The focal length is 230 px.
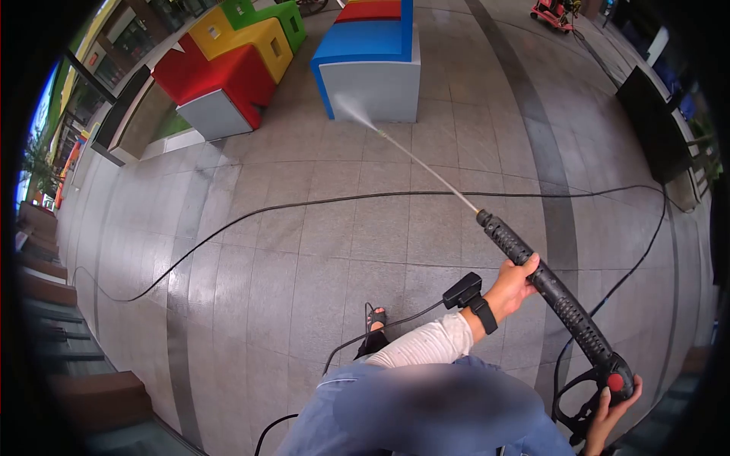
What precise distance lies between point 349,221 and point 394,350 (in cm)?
108.5

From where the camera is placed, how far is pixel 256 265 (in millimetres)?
1324

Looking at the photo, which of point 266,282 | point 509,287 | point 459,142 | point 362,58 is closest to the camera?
point 509,287

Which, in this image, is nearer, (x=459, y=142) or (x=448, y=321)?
(x=448, y=321)

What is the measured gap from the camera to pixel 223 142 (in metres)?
1.639

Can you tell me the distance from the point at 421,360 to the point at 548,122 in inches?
87.65

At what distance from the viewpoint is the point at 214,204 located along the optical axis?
1.507m

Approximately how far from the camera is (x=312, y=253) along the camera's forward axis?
129.2cm

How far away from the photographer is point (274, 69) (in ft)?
5.230

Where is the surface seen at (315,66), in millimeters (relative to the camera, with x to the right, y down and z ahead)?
(-342, -971, 1084)

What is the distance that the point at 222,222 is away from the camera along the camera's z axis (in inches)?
56.24

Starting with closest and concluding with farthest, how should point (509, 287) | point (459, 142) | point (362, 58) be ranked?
point (509, 287) → point (362, 58) → point (459, 142)

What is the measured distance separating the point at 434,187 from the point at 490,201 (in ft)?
1.208

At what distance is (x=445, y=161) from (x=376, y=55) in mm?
776

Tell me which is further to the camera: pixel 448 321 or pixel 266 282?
pixel 266 282

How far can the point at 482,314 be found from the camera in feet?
0.996

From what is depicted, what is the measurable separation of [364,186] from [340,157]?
0.257m

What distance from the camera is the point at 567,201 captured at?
1.299m

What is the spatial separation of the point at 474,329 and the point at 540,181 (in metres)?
1.560

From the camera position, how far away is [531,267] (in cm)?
32.3

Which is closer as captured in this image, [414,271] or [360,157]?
[414,271]

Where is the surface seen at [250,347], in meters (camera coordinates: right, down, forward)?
(-0.774, 0.720, 1.196)

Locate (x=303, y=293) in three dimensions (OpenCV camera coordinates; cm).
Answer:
(-39.6, 34.1, 124.9)
